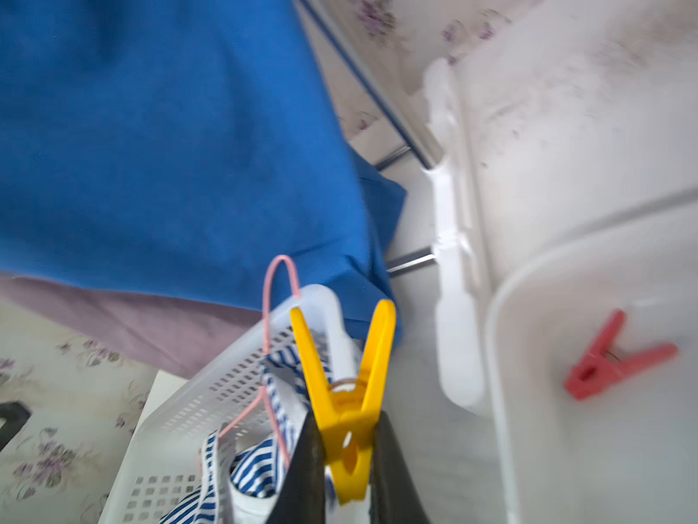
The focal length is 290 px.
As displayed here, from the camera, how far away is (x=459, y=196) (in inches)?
10.49

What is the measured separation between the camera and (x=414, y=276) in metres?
0.301

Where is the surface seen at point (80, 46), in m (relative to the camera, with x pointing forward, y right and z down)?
(0.190, -0.175, -0.131)

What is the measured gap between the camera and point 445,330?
0.691ft

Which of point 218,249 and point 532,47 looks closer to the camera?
point 218,249

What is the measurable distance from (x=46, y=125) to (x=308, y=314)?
8.02 inches

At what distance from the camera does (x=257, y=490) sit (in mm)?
251

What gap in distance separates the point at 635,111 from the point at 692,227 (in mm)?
146

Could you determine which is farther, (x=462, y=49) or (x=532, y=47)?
(x=462, y=49)

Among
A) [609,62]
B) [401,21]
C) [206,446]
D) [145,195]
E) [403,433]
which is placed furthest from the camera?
[401,21]

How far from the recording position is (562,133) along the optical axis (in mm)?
265

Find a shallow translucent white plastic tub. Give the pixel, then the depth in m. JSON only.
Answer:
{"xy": [499, 326], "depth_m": 0.169}

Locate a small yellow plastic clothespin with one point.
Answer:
[347,385]

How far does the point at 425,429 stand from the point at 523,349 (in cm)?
10.0

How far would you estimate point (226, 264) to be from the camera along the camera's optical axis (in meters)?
0.249

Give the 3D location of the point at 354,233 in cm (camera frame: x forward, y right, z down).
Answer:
(27.8, 0.6, -2.5)

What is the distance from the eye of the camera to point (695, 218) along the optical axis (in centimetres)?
13.5

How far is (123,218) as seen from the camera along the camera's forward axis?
0.210 meters

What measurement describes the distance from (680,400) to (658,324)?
0.125ft
